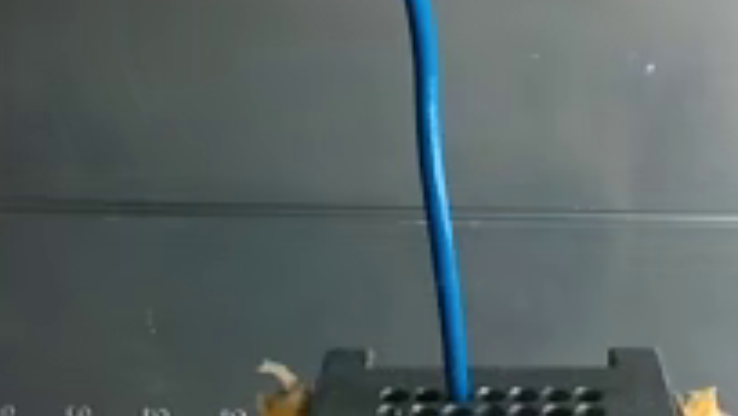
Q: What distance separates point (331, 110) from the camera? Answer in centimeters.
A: 26.5 centimeters
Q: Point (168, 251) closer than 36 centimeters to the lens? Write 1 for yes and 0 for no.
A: 1
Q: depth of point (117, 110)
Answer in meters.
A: 0.273 meters
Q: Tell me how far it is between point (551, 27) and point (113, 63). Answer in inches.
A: 4.1 inches
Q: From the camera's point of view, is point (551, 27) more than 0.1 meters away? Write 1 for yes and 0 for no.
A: 1
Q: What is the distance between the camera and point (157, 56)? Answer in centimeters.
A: 27.0 centimeters
